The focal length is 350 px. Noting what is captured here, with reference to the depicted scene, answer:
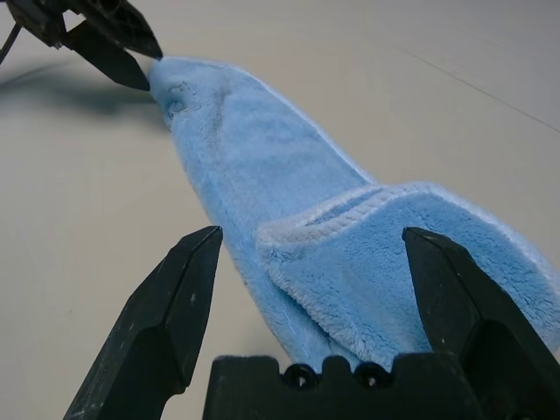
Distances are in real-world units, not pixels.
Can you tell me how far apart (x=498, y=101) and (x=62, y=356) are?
0.465 m

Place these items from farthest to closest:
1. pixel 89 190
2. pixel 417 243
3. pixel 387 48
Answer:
pixel 387 48
pixel 89 190
pixel 417 243

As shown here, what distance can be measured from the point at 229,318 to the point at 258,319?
1.5cm

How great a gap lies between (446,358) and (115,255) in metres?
0.179

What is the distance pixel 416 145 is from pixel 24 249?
29.6 cm

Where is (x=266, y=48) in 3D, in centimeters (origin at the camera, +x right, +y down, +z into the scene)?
(-1.1, -20.3, 43.3)

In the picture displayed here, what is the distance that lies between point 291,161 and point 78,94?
0.707 feet

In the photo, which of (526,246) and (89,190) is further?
(89,190)

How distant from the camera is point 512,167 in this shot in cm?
29.4

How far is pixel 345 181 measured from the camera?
0.799ft

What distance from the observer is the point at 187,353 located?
90 millimetres

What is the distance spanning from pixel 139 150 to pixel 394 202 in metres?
0.193

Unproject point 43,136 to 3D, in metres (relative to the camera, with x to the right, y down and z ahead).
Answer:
(-0.180, -0.057, 0.265)

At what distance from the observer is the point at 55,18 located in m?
0.254

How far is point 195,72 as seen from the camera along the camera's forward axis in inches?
12.90

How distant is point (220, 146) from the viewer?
0.264 meters

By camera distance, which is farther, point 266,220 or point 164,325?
point 266,220

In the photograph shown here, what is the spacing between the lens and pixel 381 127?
0.319m

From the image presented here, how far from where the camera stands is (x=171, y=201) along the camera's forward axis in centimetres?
22.9

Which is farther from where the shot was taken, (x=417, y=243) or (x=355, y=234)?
(x=355, y=234)

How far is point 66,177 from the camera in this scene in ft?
0.773

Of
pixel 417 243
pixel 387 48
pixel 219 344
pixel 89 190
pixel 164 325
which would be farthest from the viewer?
pixel 387 48

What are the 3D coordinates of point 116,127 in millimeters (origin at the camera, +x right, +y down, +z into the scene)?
(-132, -68, 285)
